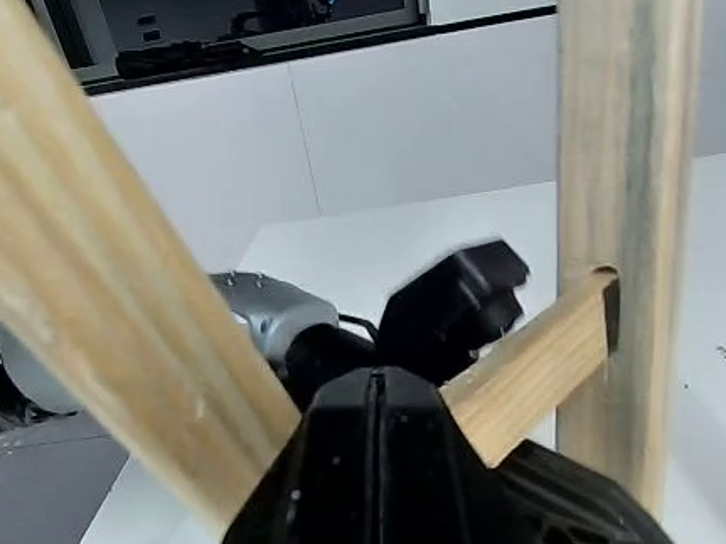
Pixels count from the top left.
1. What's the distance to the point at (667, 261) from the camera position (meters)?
The point at (667, 261) has a depth from the camera of 0.130 meters.
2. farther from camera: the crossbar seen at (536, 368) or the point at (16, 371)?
Measured from the camera, the farther of the crossbar seen at (536, 368) and the point at (16, 371) is the point at (16, 371).
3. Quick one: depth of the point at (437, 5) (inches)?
In this image, the depth of the point at (437, 5) is roughly 50.6 inches.
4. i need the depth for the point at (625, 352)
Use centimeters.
The camera is separated from the point at (625, 352) by 14.2 centimeters.
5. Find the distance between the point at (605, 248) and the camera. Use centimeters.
In this image, the depth of the point at (605, 248) is roughly 14.0 centimeters.
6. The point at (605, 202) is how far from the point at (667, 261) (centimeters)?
Between the point at (667, 261) and the point at (605, 202), the distance is 2.2 centimeters.
